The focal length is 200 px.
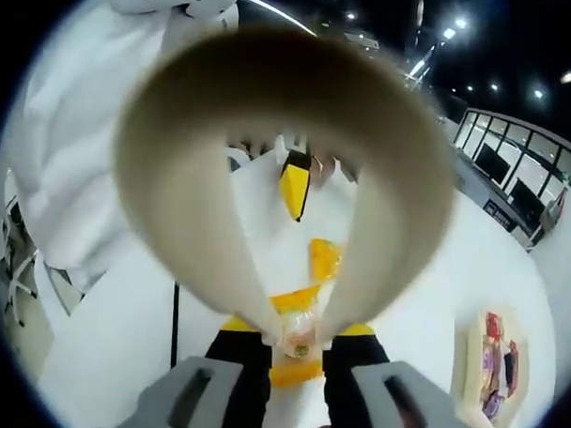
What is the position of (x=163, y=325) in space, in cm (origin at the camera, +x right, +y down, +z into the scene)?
(-8.9, 7.9, 10.6)

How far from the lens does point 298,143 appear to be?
0.19 metres

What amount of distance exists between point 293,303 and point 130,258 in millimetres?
151

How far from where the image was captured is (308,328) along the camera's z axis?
11.6cm

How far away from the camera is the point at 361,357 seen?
0.06 m

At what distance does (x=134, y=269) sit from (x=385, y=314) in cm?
22.7

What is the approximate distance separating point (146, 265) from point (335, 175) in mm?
295

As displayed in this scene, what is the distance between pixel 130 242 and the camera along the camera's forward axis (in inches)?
5.86

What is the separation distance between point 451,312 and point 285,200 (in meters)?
0.23

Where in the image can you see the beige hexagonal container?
(494, 364)

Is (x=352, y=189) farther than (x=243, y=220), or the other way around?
(x=352, y=189)

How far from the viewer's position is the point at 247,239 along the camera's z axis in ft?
0.61

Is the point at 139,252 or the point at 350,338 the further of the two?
the point at 139,252

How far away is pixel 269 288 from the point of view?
0.493ft

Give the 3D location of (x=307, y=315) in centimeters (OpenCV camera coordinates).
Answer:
(1.5, 7.0, 12.2)

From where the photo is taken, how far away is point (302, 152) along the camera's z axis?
0.19 meters

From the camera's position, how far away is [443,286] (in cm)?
17.8

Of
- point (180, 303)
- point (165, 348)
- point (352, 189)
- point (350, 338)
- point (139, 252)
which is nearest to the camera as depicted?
point (350, 338)
